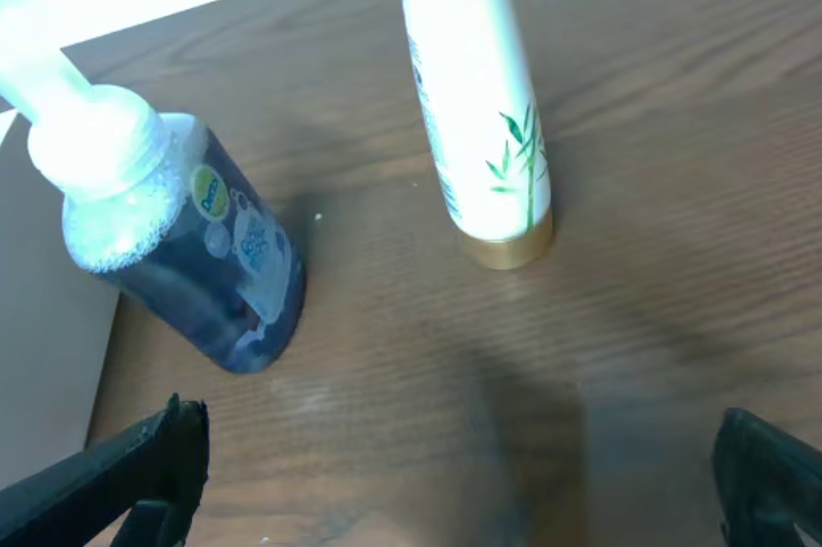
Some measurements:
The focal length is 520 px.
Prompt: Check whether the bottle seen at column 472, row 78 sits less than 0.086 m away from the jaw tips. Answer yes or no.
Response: no

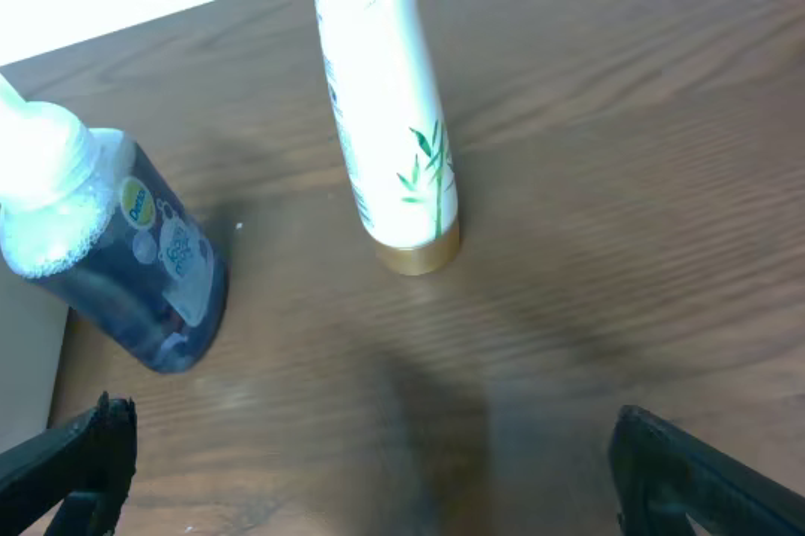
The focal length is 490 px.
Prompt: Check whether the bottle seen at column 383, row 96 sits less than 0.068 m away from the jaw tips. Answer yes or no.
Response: no

